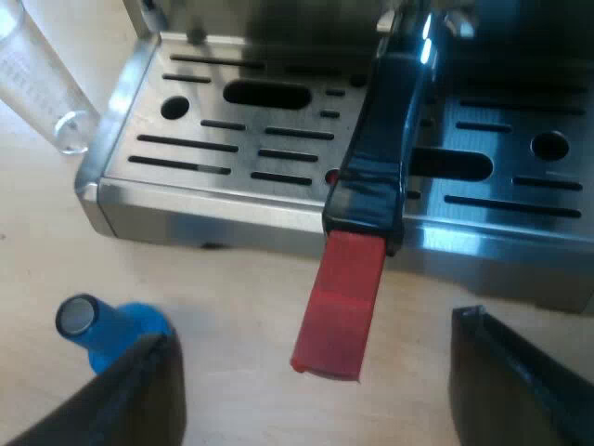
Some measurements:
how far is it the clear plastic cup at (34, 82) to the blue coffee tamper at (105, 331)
6.8 inches
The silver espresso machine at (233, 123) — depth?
13.6 inches
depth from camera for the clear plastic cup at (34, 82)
14.2 inches
